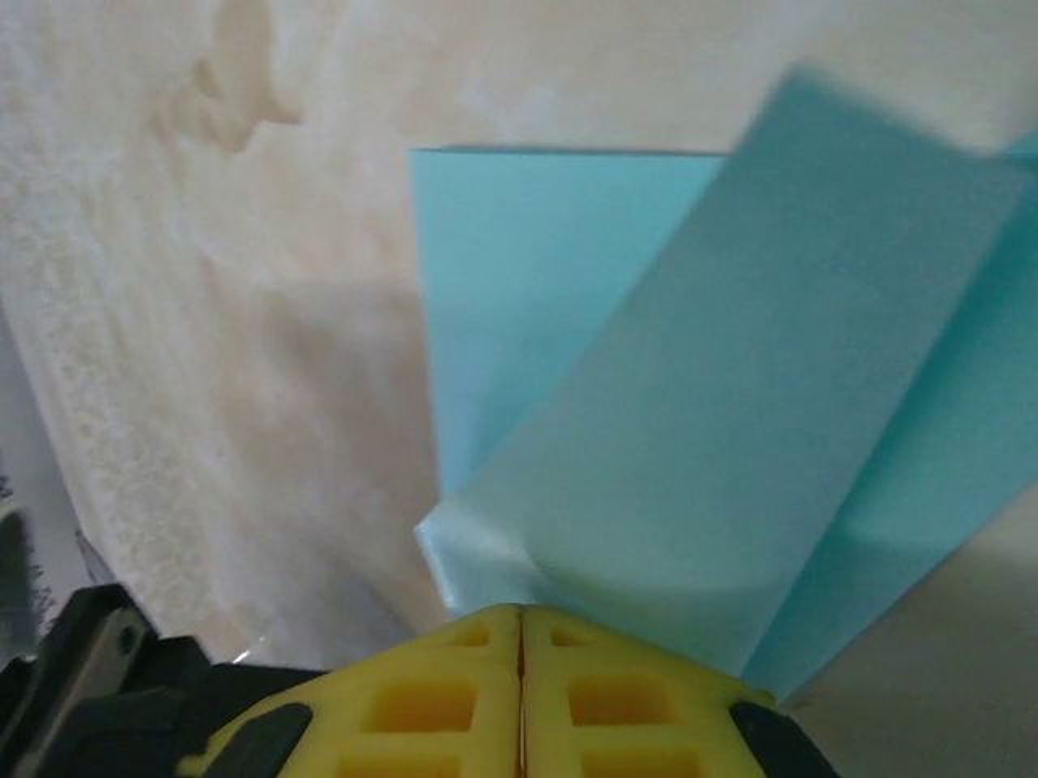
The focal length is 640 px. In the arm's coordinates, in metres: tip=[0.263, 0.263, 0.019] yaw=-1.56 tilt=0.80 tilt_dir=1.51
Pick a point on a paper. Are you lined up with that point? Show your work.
Paper: at (660, 501)
Where the gripper would land if it went straight down: (570, 602)
Offset right in the image ~ 0.018 m
Offset up in the image ~ 0.029 m
Image right, in the arm's axes = (cos(yaw), sin(yaw)) = (cos(-1.56), sin(-1.56)) = (0.011, -1.000)
Image up, in the arm's axes = (-sin(yaw), cos(yaw)) = (1.000, 0.011)
Move = offset right * image right + offset up * image up = 0.018 * (0.011, -1.000) + 0.029 * (1.000, 0.011) = (0.029, -0.018) m
Goal = tip + move = (0.263, 0.263) + (0.029, -0.018) = (0.292, 0.245) m
Distance to move = sqrt(0.029**2 + (-0.018)**2) = 0.034 m
Lined up (within 0.02 m)? 0.034 >= 0.02, so no
